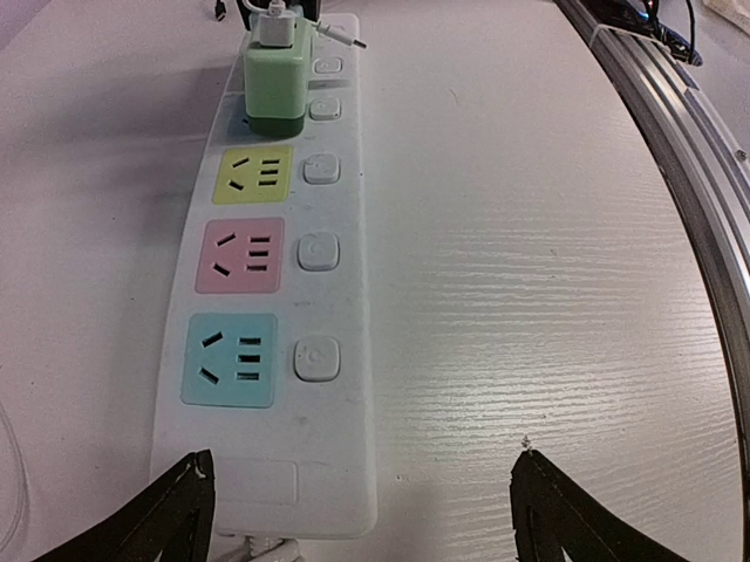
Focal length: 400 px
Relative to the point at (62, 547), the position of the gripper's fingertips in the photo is higher.
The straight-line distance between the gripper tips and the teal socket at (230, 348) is 67 mm.
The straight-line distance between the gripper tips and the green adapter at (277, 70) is 148 mm.
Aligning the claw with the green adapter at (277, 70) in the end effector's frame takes 35 mm left and 100 mm up.
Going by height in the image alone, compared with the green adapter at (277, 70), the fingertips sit lower.
